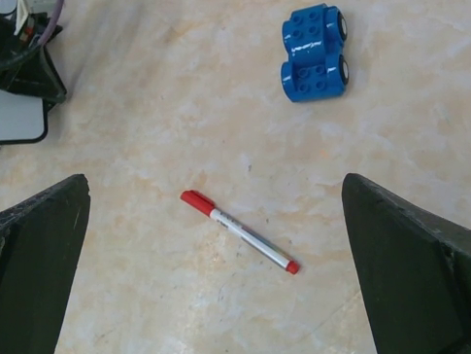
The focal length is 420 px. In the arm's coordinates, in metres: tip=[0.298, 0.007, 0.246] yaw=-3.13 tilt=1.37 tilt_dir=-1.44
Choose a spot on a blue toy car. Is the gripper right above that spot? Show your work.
Blue toy car: at (314, 30)
Going straight down, the gripper lands at: (359, 268)
Error right in the picture: about -0.004 m
Error up in the picture: about 0.205 m
Picture right, in the arm's axes = (cos(yaw), sin(yaw)) = (cos(-3.13), sin(-3.13)) = (-1.000, -0.012)
Picture up, in the arm's axes = (-sin(yaw), cos(yaw)) = (0.012, -1.000)
Move = error right * picture right + error up * picture up = -0.004 * (-1.000, -0.012) + 0.205 * (0.012, -1.000) = (0.006, -0.205) m
Goal = tip + move = (0.298, 0.007) + (0.006, -0.205) = (0.304, -0.198) m
Distance to move = sqrt(0.006^2 + (-0.205)^2) = 0.205 m
Lined up (within 0.02 m)? 0.205 >= 0.02, so no
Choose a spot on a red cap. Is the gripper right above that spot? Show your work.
Red cap: at (200, 202)
Going straight down, the gripper lands at: (359, 268)
Error right in the picture: about -0.144 m
Error up in the picture: about 0.071 m
Picture right, in the arm's axes = (cos(yaw), sin(yaw)) = (cos(-3.13), sin(-3.13)) = (-1.000, -0.012)
Picture up, in the arm's axes = (-sin(yaw), cos(yaw)) = (0.012, -1.000)
Move = error right * picture right + error up * picture up = -0.144 * (-1.000, -0.012) + 0.071 * (0.012, -1.000) = (0.145, -0.069) m
Goal = tip + move = (0.298, 0.007) + (0.145, -0.069) = (0.443, -0.062) m
Distance to move = sqrt(0.145^2 + (-0.069)^2) = 0.161 m
Lined up (within 0.02 m)? 0.161 >= 0.02, so no
